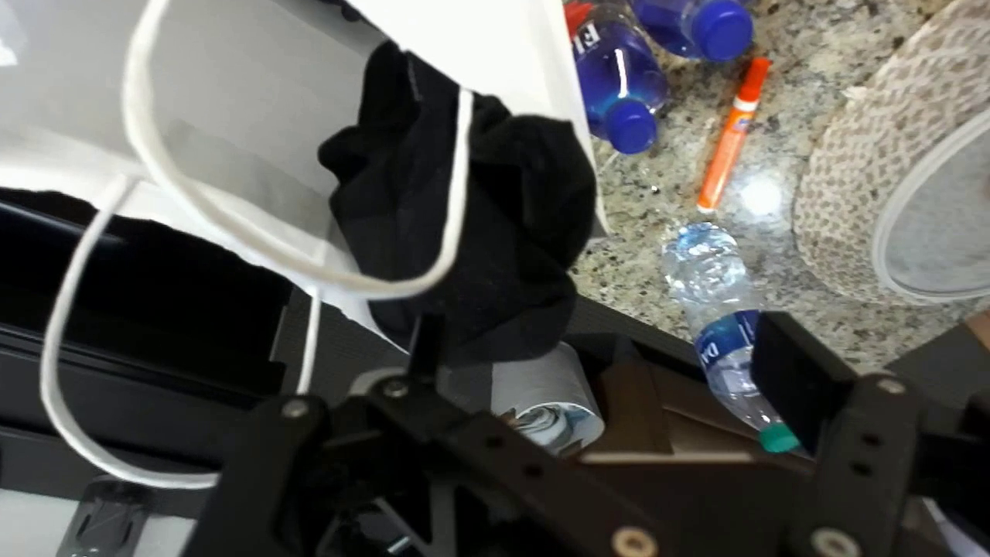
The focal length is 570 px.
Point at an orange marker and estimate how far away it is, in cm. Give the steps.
Position in the image: (747, 97)
Edges: (703, 212), (762, 58)
Size in the image = sqrt((762 - 703)**2 + (212 - 58)**2) = 165 px
Physical size ~ 12.7 cm
Depth = focal length * physical size / size in the image = 570 * 12.7 / 165 = 43.9 cm
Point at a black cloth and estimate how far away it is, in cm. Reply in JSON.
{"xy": [503, 296], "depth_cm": 19.1}
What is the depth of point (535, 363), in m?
2.058
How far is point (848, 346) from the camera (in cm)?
66.1
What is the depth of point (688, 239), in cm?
50.1
